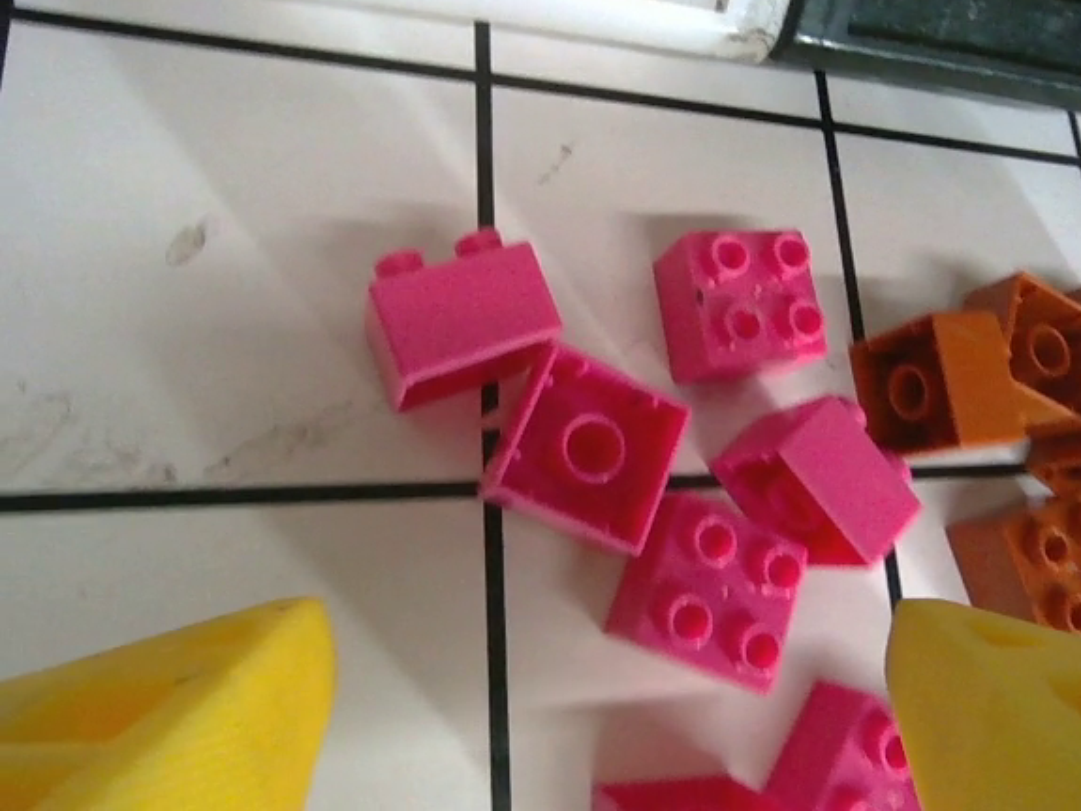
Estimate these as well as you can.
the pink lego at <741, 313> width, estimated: 1.4 inches.
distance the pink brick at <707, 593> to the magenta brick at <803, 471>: 1.2 inches.
